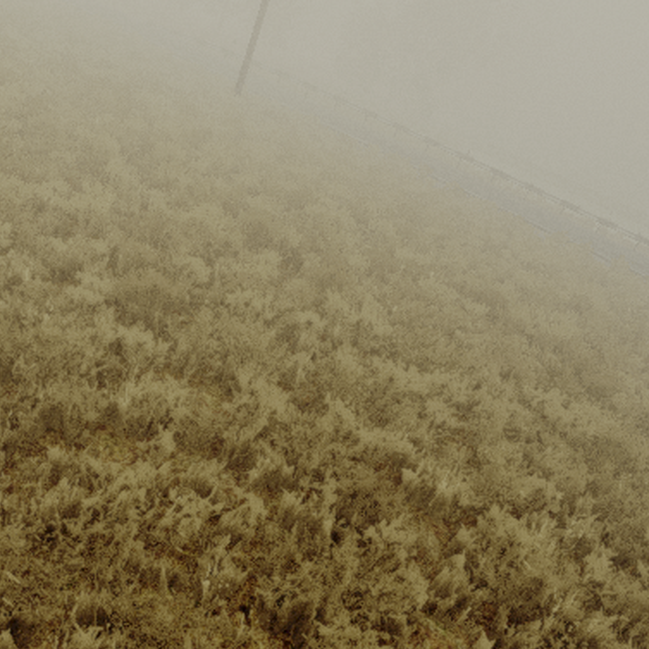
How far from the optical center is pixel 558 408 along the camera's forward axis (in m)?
6.98

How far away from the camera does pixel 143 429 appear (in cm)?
454

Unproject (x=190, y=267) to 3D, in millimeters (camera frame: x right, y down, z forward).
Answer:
(-1680, -717, 6750)

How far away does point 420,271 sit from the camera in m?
11.3

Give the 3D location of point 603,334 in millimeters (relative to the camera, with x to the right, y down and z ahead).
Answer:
(5903, 194, 12031)

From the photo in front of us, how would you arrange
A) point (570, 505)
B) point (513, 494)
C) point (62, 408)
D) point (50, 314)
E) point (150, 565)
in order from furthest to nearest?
point (570, 505), point (513, 494), point (50, 314), point (62, 408), point (150, 565)

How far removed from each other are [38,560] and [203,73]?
2439 cm

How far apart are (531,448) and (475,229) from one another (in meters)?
10.4

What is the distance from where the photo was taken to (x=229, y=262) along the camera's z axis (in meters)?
7.74

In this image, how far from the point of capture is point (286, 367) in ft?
18.7

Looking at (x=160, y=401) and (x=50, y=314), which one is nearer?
(x=160, y=401)

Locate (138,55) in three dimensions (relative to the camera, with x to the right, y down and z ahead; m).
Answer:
(-6.60, -9.52, 18.91)

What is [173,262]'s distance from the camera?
681 centimetres

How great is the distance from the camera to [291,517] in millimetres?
4416

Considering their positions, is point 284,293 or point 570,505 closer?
point 570,505

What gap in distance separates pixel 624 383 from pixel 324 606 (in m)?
7.63

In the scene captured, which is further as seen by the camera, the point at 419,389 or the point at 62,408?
the point at 419,389

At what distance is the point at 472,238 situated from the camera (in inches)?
590

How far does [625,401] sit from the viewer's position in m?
8.61

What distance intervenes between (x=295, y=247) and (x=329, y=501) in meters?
5.37

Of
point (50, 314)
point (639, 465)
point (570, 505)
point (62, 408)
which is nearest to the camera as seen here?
point (62, 408)
